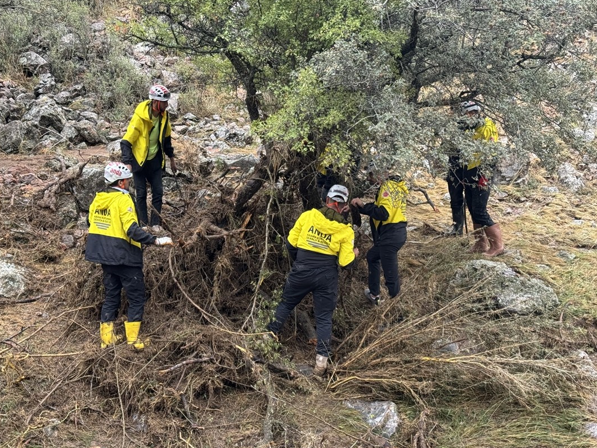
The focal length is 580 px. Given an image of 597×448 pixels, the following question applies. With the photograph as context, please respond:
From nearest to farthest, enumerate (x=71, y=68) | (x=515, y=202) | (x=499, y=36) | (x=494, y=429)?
(x=494, y=429), (x=499, y=36), (x=515, y=202), (x=71, y=68)

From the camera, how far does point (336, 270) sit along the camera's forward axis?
5.11 metres

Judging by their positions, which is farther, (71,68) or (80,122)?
(71,68)

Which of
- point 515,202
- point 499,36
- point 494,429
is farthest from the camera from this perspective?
point 515,202

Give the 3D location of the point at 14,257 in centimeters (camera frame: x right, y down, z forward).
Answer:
(-301, 36, 617)

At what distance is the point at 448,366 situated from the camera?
4755mm

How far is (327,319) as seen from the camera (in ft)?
16.7

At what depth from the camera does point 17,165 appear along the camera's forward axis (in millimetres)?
8580

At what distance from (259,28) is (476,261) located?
3.30 metres

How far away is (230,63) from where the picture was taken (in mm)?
6595

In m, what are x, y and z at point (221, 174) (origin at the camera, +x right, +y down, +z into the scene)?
(-0.87, -0.56, 6.61)

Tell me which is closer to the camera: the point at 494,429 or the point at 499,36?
the point at 494,429

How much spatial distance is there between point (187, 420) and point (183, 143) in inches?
197

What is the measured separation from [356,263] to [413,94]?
1.83 m

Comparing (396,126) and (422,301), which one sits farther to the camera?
(422,301)

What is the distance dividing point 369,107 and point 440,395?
244 centimetres

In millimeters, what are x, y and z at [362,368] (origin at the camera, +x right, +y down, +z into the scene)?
(538, 1217, 4865)

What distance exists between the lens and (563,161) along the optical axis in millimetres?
9298

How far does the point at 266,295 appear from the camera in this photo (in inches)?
222

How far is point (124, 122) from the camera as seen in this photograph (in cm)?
1083

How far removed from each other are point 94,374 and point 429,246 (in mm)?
4062

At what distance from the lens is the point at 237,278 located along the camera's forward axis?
5.70 meters

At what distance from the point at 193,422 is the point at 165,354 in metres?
0.75
